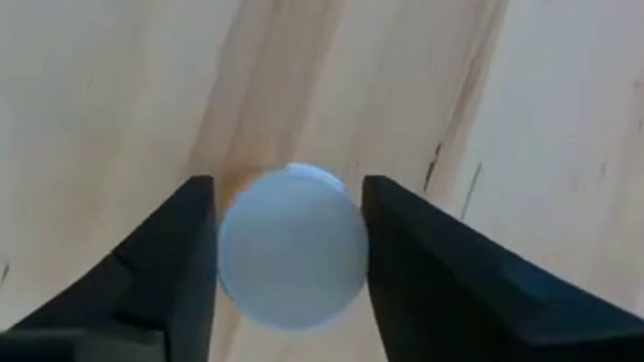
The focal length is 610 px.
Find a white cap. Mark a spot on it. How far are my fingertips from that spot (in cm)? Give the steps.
Where the fingertips would meet: pixel (305, 213), depth: about 10.9 cm
White cap: pixel (294, 230), depth: about 10.0 cm
Ahead = object depth - fingertip depth = 10.0 - 10.9 = -0.9 cm
Right of the fingertips: about -0.3 cm
Down from the fingertips: about 0.1 cm
Straight-line distance = sqrt(ahead^2 + right^2 + down^2) = sqrt((-0.9)^2 + (-0.3)^2 + 0.1^2) = 1.0 cm
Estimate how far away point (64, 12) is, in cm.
15.9
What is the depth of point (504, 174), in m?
0.162
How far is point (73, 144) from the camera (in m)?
0.157
